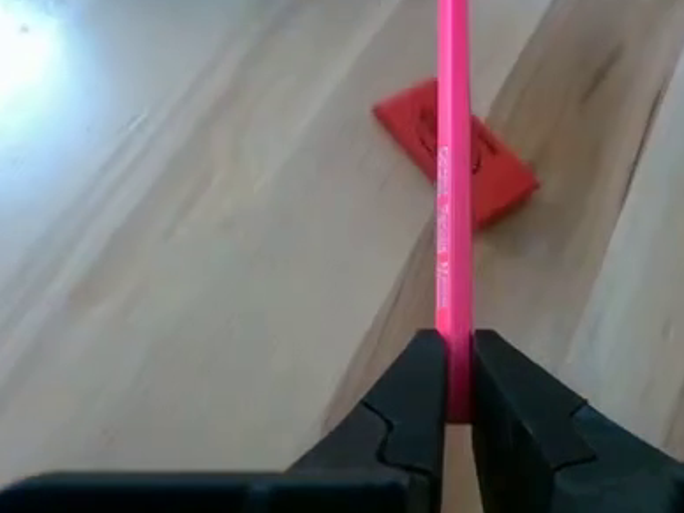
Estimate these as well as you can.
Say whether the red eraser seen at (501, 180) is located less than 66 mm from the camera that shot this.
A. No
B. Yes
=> A
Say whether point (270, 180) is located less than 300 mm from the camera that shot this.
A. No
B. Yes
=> B
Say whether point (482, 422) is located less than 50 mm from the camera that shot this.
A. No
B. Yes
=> A
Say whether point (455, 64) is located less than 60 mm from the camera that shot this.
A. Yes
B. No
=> B
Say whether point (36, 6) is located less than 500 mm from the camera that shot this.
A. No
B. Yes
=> B
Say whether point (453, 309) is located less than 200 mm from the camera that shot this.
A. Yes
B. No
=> A
